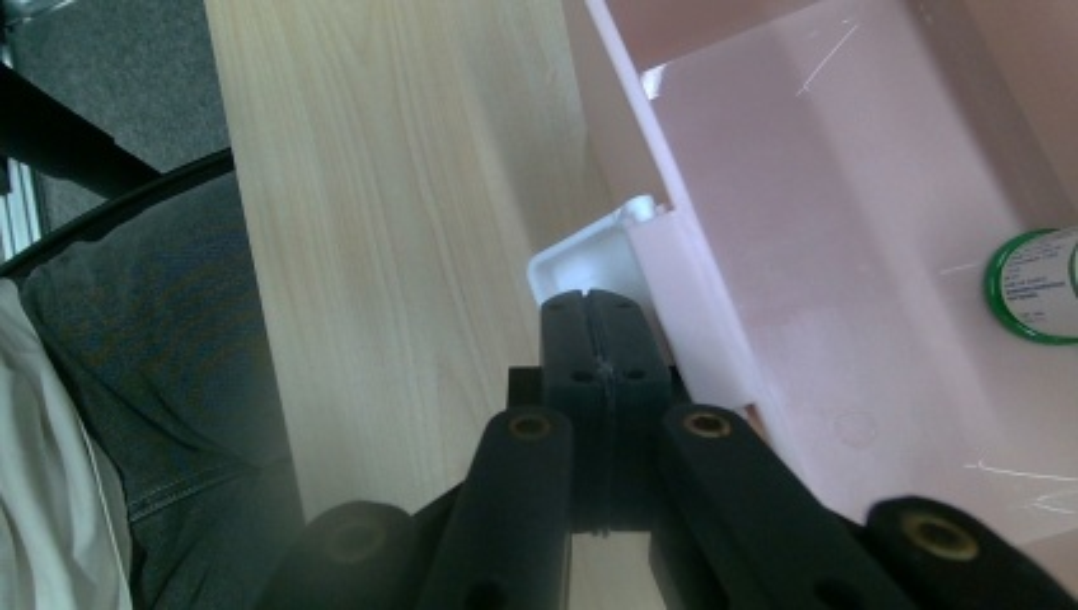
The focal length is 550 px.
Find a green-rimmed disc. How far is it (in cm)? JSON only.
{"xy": [1036, 288], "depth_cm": 18.0}
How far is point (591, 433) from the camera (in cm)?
8.0
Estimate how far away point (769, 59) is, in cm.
21.3
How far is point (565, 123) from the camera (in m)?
0.227
